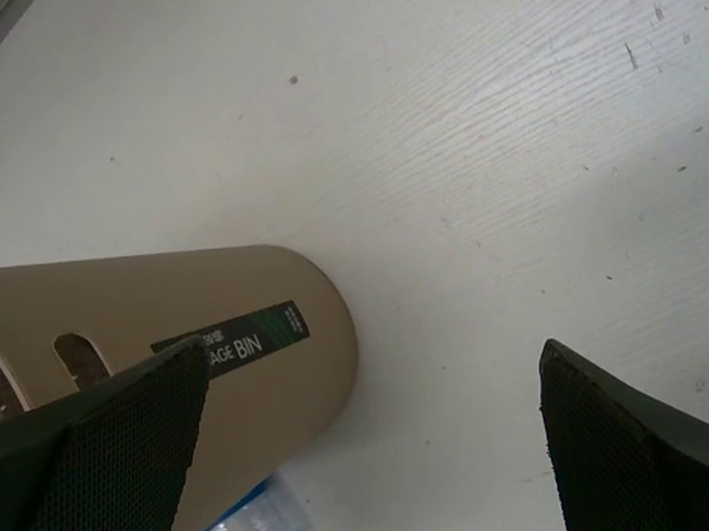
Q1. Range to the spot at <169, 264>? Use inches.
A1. approx. 14.0 in

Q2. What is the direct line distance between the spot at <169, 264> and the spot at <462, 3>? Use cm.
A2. approx. 23.8 cm

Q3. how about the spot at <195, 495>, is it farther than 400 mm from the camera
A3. nope

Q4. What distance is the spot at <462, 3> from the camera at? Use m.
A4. approx. 0.367 m

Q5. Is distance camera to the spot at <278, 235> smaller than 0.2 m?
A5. nope

